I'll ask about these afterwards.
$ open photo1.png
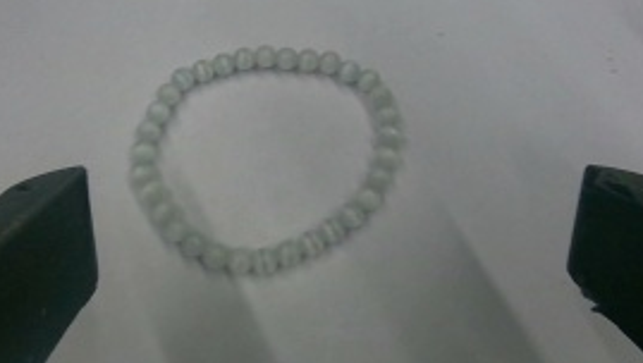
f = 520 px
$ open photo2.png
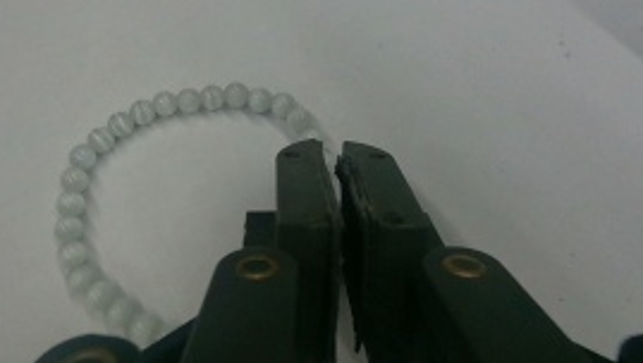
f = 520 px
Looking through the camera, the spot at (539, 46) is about 131 millimetres away.
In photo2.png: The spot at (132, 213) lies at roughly 116 millimetres from the camera.
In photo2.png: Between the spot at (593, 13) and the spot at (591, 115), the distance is 30 millimetres.
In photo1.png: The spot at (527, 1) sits 146 millimetres from the camera.
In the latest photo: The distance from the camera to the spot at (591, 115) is 124 millimetres.
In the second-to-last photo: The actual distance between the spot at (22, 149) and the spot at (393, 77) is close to 100 millimetres.
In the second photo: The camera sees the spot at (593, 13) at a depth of 134 millimetres.
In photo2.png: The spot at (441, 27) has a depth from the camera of 133 millimetres.
